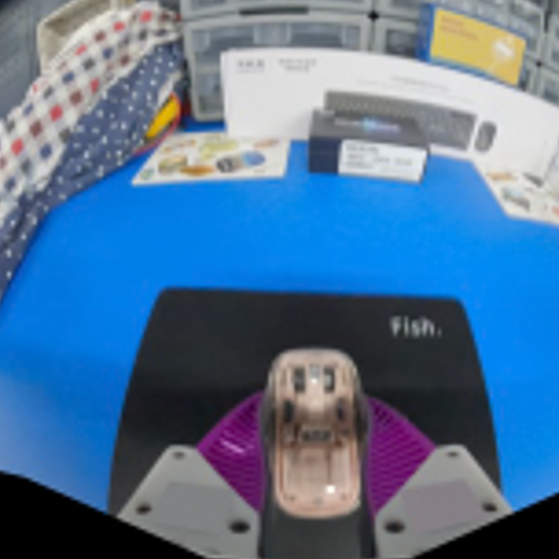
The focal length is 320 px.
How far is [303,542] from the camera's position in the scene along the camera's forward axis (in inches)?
5.47

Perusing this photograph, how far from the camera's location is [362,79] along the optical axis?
356mm

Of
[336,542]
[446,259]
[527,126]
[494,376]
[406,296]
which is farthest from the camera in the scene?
[527,126]

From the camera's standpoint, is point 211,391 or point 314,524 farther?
point 211,391

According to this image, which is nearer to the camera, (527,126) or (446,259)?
(446,259)

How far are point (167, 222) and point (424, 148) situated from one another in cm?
30.9

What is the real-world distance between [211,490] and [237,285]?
8.10 inches

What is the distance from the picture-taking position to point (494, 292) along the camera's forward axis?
25.3 centimetres

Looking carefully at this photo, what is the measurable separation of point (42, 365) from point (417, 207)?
0.426 m

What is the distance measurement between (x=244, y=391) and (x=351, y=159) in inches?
11.26

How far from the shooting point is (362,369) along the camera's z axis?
0.213 meters

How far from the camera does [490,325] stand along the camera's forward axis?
230mm

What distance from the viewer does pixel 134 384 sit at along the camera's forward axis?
0.697 feet

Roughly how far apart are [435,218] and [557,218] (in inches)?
8.78

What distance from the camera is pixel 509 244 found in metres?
0.294

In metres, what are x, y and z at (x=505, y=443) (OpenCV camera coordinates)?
(0.158, 0.119, 0.164)

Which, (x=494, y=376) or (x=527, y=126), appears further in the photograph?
(x=527, y=126)

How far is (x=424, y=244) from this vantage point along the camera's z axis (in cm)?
29.7

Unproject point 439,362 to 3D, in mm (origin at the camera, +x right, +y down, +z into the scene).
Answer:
(116, 61, 210)

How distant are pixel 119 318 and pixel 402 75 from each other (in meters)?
0.435

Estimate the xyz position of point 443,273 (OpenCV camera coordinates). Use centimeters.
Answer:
(15.1, -0.5, 27.1)

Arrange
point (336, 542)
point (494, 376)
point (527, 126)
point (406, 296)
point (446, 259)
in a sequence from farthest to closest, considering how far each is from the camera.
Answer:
point (527, 126)
point (446, 259)
point (406, 296)
point (494, 376)
point (336, 542)

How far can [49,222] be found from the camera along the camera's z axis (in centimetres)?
36.8
